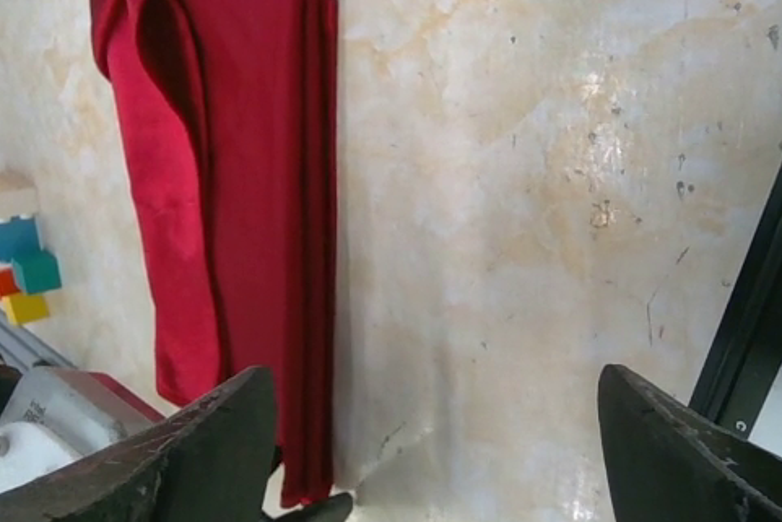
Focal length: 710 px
Tell me whether the red cloth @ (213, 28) is left or right of the end effector.
Options: right | left
=> left
Suppose you drive the end effector forward by 40 cm. Would you still come up short of the red cloth?
Options: Yes | No
=> No
